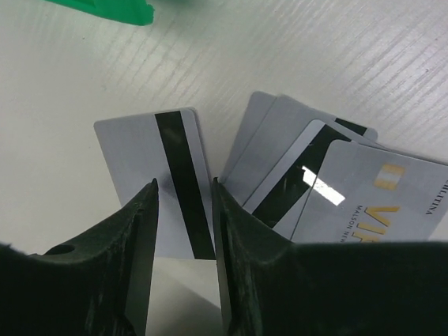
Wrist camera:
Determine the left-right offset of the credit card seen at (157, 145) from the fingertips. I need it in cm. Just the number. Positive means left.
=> 1.3
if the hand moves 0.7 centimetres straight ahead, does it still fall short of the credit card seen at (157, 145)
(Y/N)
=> Y
